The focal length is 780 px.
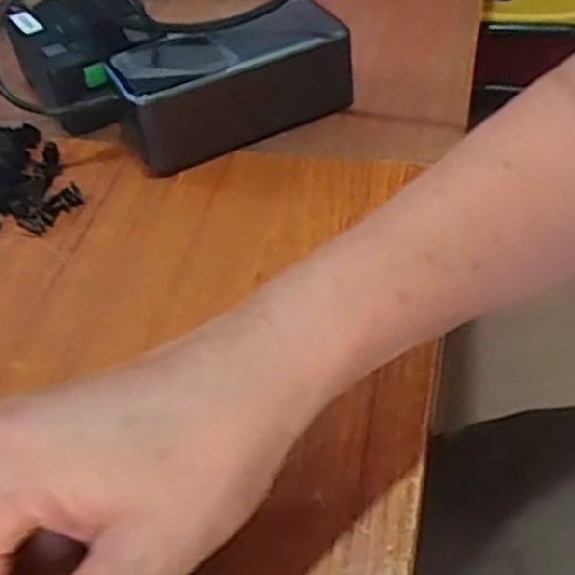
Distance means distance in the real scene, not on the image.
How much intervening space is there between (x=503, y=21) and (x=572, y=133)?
2.062 feet

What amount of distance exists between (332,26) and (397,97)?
0.198 feet

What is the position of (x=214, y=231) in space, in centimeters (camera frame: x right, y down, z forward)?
(-3.6, -2.9, 40.2)

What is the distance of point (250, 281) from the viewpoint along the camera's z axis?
38.0 centimetres

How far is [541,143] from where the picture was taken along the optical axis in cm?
27.6

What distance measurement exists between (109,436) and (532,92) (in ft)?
0.664

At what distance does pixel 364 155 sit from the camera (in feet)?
1.416

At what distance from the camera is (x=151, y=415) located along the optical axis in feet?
0.726

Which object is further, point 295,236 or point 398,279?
point 295,236

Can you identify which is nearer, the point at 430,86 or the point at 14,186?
the point at 14,186

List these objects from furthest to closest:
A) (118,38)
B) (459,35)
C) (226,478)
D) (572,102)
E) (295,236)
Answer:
(459,35)
(118,38)
(295,236)
(572,102)
(226,478)

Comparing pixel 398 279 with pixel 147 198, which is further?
pixel 147 198

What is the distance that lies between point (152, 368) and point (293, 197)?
20.0 centimetres

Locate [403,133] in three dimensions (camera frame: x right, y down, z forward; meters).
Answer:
(0.067, -0.089, 0.437)

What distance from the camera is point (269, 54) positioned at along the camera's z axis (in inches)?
16.43

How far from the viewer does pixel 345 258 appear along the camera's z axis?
249 mm

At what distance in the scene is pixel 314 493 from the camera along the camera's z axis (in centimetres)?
30.1

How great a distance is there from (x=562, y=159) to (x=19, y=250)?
10.70 inches

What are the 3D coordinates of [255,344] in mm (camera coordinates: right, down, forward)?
(-9, 17, 233)

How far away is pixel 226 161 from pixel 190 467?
246 millimetres

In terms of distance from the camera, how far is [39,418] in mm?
224

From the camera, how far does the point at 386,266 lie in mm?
243

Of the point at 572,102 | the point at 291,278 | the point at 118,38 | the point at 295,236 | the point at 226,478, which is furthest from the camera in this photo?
the point at 118,38
